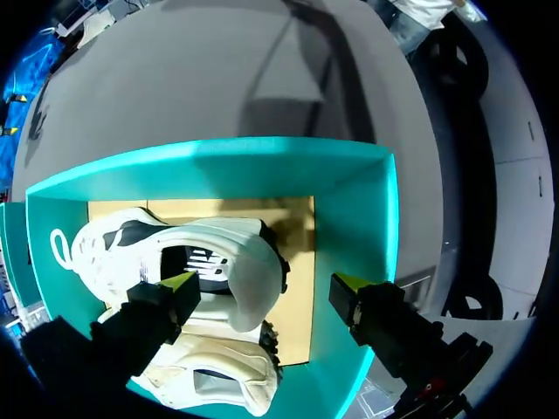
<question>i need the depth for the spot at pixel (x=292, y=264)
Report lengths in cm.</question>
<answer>roughly 21.7 cm</answer>
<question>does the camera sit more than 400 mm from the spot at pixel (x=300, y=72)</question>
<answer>no</answer>
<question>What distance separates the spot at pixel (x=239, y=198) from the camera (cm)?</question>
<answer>roughly 21.0 cm</answer>
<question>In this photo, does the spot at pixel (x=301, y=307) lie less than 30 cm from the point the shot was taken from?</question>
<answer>yes</answer>
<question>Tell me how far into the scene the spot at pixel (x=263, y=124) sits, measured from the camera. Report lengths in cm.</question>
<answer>roughly 21.8 cm</answer>
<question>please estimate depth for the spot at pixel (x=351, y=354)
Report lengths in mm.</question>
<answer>roughly 106 mm</answer>
